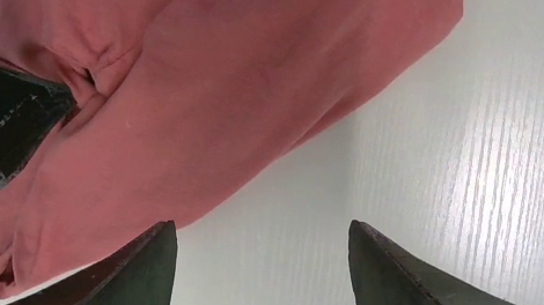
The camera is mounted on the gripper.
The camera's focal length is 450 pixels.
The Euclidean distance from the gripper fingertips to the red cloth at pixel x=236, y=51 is 118 millimetres.
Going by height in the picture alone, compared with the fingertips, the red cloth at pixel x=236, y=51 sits higher.
